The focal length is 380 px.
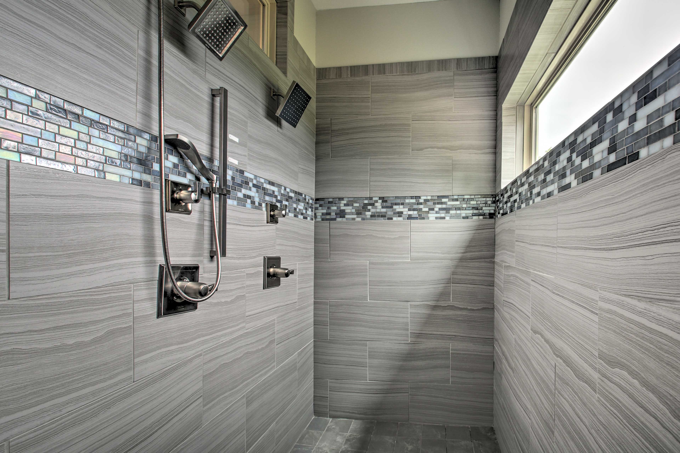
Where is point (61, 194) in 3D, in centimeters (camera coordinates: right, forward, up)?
(-63, 86, 7)

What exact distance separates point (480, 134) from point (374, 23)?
3.50 ft

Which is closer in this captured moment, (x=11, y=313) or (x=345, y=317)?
(x=11, y=313)

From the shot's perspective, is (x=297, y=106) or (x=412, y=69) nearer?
(x=297, y=106)

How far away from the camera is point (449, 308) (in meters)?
2.55

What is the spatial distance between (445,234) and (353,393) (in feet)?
4.11

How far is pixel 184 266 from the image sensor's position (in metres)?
1.28

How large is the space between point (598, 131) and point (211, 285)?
1.31 m

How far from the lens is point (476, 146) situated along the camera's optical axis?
2.56 m

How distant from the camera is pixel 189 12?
1331 mm

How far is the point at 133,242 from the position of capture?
107 centimetres

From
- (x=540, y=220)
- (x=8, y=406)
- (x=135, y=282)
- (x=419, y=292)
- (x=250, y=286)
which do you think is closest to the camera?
(x=8, y=406)

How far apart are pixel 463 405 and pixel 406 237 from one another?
1161 millimetres

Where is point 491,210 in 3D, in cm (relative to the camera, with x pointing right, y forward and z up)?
(100, 253, 11)

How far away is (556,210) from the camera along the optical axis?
1299mm

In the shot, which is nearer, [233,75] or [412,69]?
[233,75]

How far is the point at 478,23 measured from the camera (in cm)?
254

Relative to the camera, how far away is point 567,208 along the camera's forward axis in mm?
1188

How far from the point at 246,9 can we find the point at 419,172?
1.42m

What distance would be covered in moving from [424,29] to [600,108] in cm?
172

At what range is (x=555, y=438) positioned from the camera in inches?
49.2

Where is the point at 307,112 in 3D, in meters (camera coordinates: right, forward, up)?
(-0.22, 2.59, 0.77)

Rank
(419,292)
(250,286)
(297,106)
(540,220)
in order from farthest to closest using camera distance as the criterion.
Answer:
(419,292) → (297,106) → (250,286) → (540,220)
